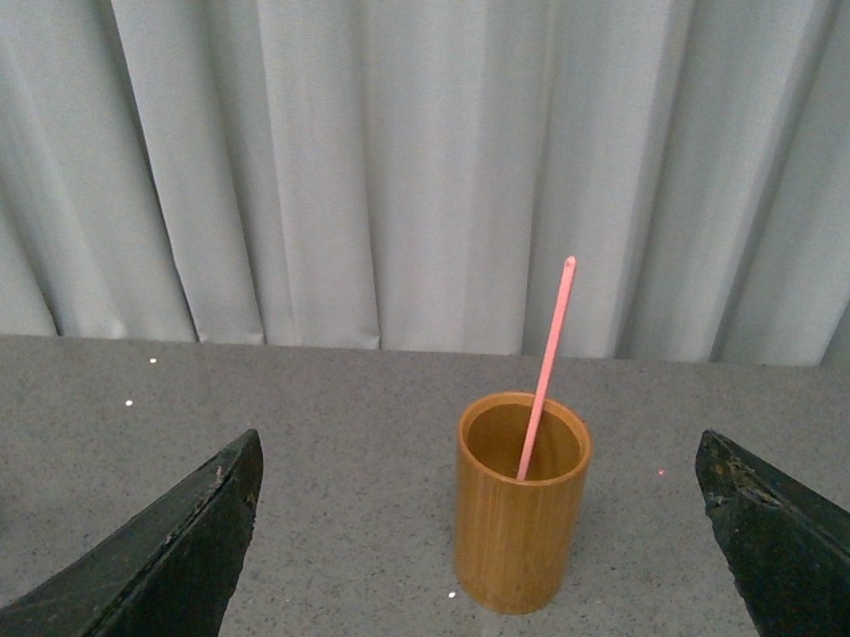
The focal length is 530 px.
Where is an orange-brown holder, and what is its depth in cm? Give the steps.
Position in the image: (521, 518)
Opposite edges: (457, 501), (579, 504)
Span in pixels = √((579 - 457)² + (504 - 501)²) = 122 px
Real span ≈ 7.5 cm
Distance = focal length · real span / span in pixels = 530 · 7.5 / 122 = 32.6 cm
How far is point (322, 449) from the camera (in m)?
0.495
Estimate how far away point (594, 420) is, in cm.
52.9
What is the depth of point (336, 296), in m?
0.601
